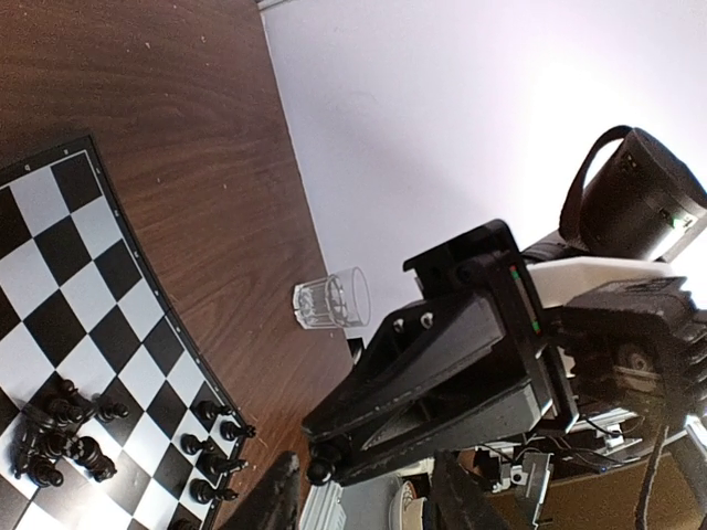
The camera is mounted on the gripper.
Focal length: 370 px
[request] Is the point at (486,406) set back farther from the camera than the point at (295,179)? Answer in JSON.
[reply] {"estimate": false}
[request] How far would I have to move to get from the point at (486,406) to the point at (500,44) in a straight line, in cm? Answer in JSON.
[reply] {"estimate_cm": 64.7}
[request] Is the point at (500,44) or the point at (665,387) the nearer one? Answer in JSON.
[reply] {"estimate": "point at (665,387)"}
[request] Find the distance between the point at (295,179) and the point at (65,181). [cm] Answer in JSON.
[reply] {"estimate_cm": 43.7}
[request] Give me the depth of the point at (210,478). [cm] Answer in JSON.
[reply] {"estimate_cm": 24.4}
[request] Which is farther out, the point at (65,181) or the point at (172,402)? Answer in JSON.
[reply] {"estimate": "point at (172,402)"}
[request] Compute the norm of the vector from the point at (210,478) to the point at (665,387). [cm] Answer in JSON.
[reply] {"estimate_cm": 29.2}
